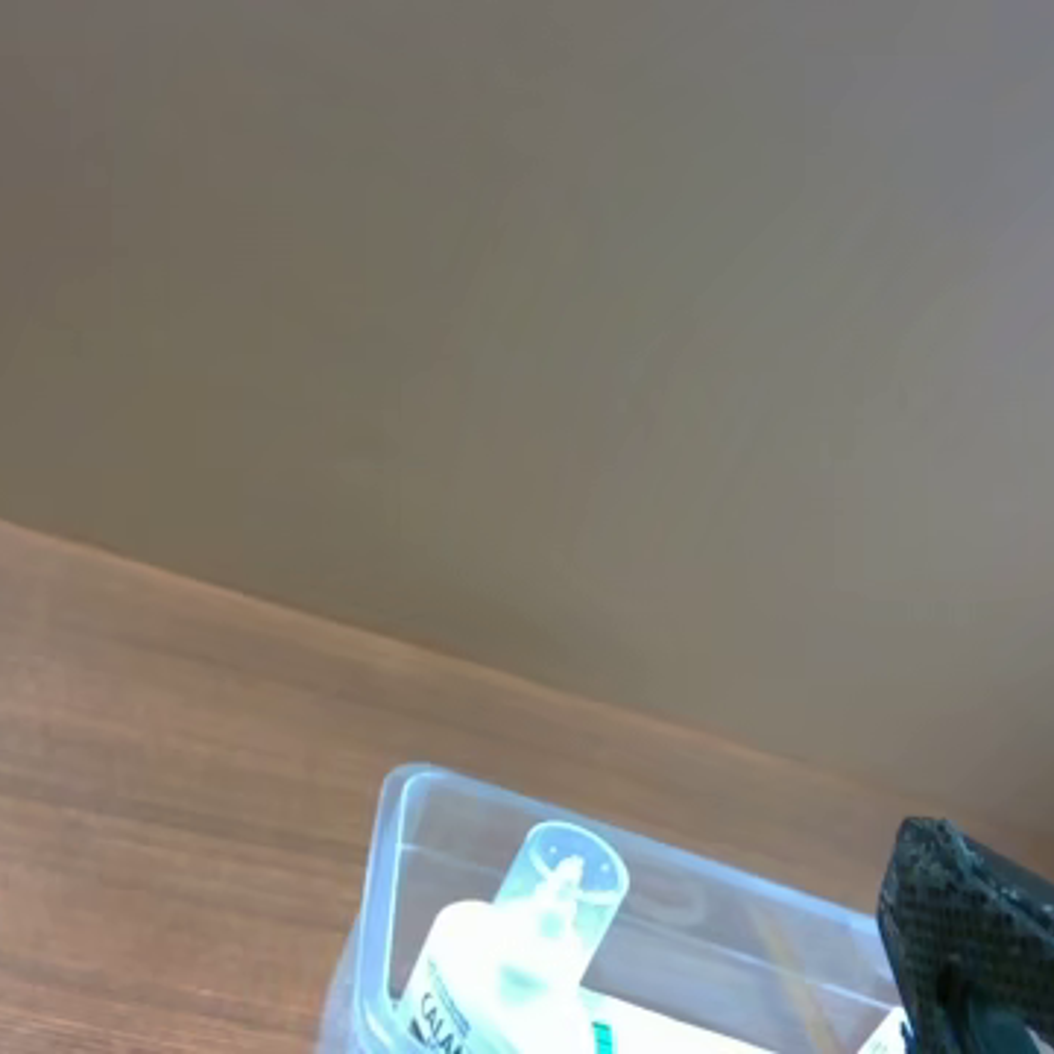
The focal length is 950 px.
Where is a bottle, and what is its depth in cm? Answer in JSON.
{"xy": [493, 991], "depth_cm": 25.2}
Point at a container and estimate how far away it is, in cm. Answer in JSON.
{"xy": [739, 955], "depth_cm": 37.0}
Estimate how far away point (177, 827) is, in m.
0.415
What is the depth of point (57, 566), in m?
0.578
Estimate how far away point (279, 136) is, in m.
0.526
